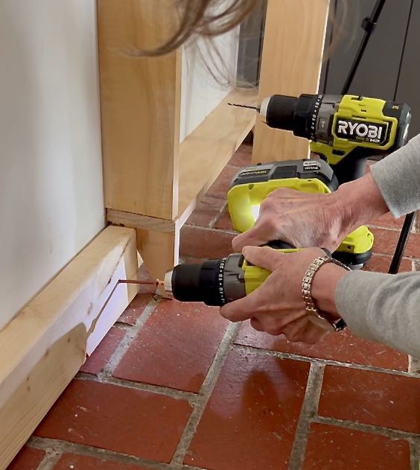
Input: Distance of the drill bit at <245, 106> from the lens?
Output: 51 inches.
Input: For this image, determine the depth of the red brick at <328, 348>.
Output: 42 inches.
Input: How far is the wristwatch from me, looking through this camera?
Output: 34 inches.
Input: What's the distance to the surface at <383, 147> from the camera position?
Output: 44 inches.
